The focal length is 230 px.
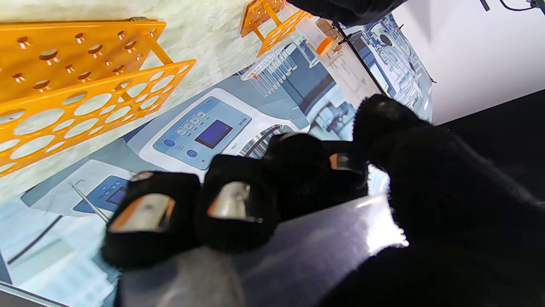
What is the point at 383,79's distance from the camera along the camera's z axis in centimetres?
163.4

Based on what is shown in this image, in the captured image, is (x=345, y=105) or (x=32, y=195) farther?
(x=345, y=105)

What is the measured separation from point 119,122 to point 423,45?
3825 mm

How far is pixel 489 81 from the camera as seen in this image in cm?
301.4

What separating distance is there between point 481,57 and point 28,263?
4.178 meters

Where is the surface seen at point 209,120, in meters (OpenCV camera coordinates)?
(-0.212, -0.116, 0.805)

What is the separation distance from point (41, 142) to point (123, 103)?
0.067 meters

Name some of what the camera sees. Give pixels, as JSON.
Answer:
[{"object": "tube", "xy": [298, 251]}]

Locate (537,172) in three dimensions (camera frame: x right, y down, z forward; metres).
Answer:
(3.057, 0.203, 2.596)

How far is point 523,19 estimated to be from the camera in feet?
7.997

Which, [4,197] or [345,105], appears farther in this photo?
[345,105]

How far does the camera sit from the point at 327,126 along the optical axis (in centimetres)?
128.2

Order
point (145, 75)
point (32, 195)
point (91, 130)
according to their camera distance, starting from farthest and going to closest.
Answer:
point (32, 195)
point (91, 130)
point (145, 75)

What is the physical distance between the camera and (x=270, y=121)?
996mm

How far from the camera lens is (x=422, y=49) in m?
3.089

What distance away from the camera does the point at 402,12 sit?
9.666ft

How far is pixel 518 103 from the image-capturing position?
9.844 feet

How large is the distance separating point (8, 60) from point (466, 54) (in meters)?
4.014
